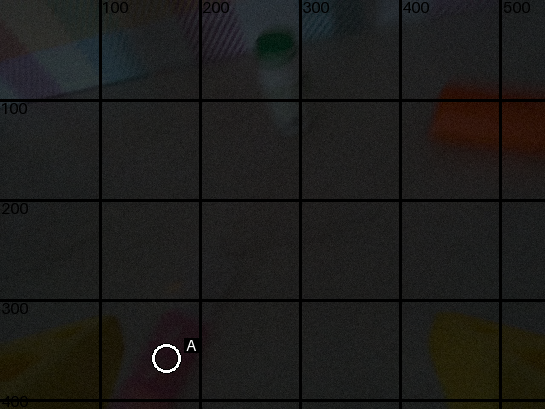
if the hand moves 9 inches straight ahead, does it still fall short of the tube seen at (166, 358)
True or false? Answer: False.
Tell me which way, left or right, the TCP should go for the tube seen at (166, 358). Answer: Left.
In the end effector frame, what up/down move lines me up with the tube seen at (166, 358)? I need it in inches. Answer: 6.0 inches down.
